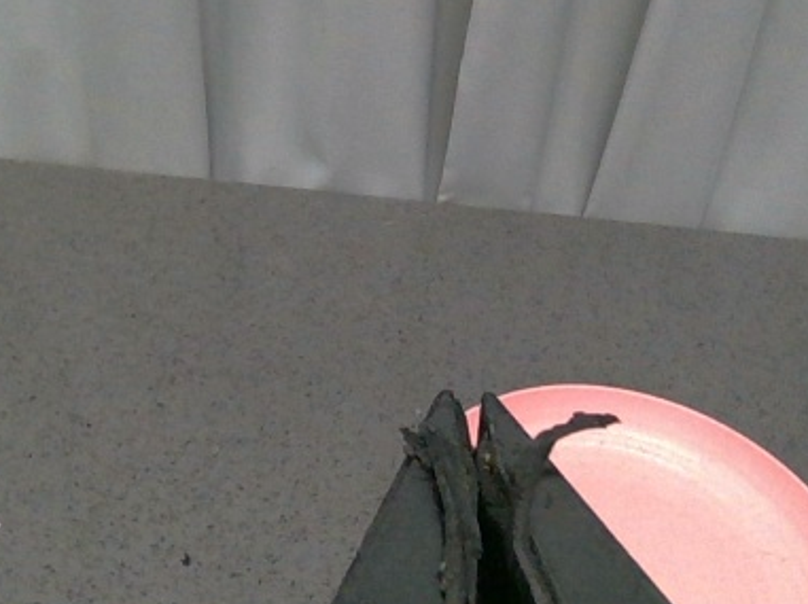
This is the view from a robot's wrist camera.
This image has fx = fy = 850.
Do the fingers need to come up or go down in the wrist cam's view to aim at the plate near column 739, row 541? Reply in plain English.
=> It's down.
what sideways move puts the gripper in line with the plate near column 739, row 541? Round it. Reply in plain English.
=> Best guess: 7 inches to the right.
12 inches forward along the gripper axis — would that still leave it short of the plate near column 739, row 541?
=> No
